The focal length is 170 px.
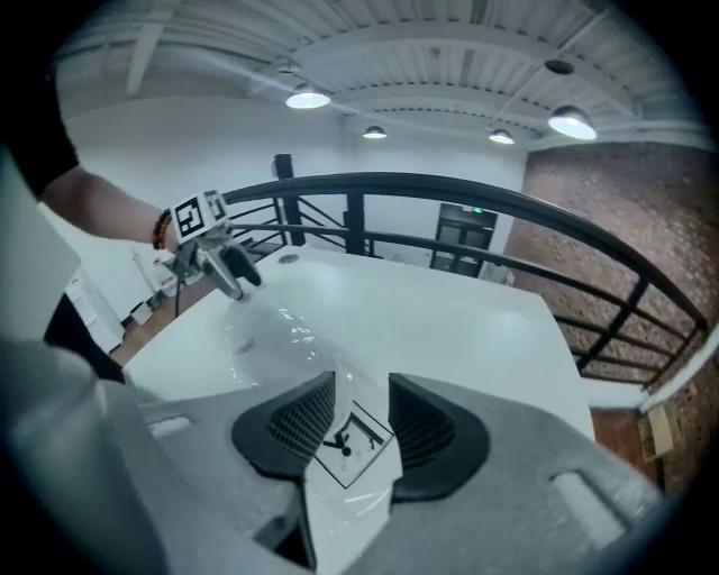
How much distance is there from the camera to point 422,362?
0.22 meters

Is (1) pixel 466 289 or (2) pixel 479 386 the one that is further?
(1) pixel 466 289

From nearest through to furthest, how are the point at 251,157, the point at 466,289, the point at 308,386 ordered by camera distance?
1. the point at 308,386
2. the point at 466,289
3. the point at 251,157

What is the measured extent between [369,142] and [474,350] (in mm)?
5665

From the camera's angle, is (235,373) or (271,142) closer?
(235,373)

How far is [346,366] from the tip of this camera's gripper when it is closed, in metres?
0.12

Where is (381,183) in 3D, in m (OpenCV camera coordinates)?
(0.072, -0.357, 0.519)

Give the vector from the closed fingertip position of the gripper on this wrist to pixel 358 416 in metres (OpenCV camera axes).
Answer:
(0.006, 0.091, 0.061)

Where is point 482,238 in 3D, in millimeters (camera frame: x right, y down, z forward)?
(3871, -1600, 4597)

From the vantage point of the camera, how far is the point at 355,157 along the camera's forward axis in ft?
14.23

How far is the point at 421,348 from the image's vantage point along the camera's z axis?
0.24 m

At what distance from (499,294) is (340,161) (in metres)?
5.58

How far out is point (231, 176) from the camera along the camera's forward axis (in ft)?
7.15

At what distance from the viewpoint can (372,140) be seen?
12.793 feet

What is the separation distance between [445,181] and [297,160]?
4132 millimetres

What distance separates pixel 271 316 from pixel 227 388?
0.480 ft

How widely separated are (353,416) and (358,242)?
2.090ft

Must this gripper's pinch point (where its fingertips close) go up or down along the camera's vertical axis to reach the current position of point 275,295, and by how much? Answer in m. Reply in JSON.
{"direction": "up", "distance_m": 0.038}

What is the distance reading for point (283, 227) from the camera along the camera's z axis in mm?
818

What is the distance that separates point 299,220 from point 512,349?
236.0cm

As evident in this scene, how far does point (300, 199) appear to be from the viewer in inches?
78.80

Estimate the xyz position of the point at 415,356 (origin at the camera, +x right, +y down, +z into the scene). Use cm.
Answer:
(7.9, 9.7, 22.9)

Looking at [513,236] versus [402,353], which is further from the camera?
[513,236]

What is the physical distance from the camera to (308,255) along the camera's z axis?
0.50 meters

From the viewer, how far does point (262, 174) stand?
265.5 centimetres

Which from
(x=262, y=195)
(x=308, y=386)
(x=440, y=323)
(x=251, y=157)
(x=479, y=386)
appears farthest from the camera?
(x=251, y=157)

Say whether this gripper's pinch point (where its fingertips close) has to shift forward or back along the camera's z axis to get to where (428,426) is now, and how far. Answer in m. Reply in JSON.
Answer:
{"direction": "back", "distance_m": 0.042}
